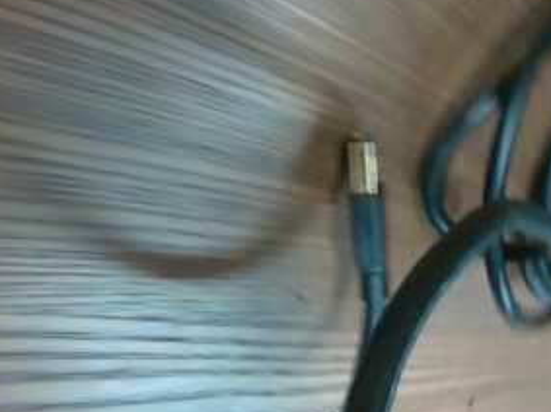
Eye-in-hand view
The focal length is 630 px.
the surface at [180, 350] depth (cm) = 14.9
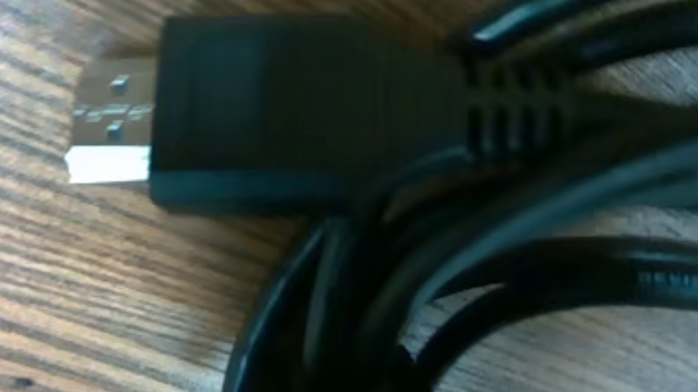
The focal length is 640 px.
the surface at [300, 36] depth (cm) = 6.9
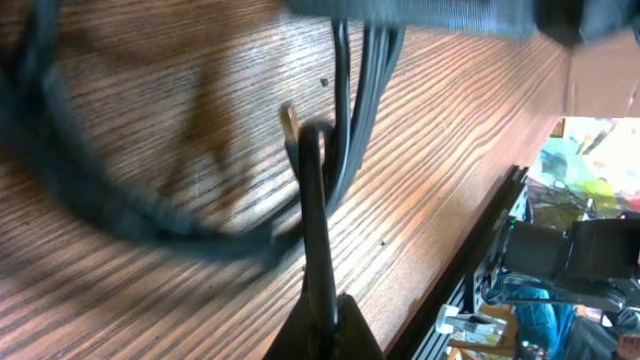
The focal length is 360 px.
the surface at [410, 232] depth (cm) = 29.1
